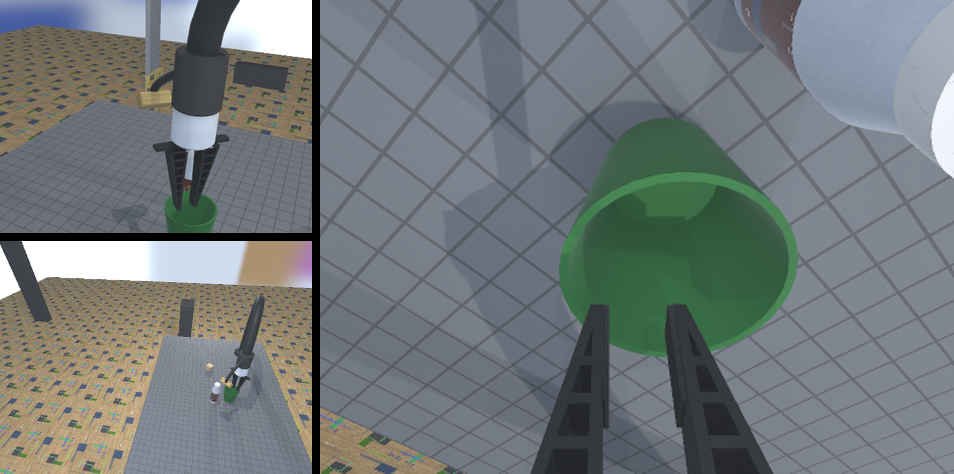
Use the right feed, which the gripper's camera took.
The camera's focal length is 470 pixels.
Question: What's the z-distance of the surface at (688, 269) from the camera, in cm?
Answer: Around 21.6 centimeters.

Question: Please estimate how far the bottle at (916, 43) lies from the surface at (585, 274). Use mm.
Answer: Straight line: 130 millimeters.

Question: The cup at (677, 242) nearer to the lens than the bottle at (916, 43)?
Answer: no

